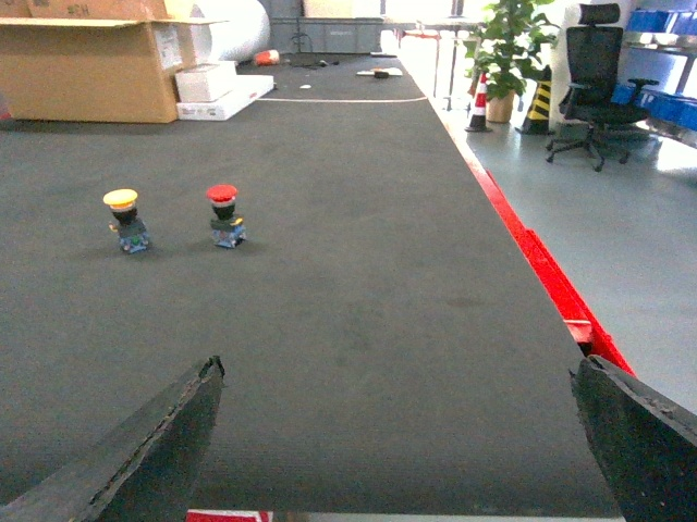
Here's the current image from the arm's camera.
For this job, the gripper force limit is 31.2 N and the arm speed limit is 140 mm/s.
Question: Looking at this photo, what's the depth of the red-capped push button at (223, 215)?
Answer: Roughly 57 centimeters

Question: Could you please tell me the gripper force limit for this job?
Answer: 31.2 N

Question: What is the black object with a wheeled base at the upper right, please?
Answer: An office chair

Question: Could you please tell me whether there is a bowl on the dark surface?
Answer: No, there is no bowl on the dark surface.

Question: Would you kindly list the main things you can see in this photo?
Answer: I can see a dark work surface with a red-capped and a yellow-capped push button, cardboard boxes, white boxes, a potted plant, an orange-and-white cone, an office chair, blue bins and two dark gripper fingers.

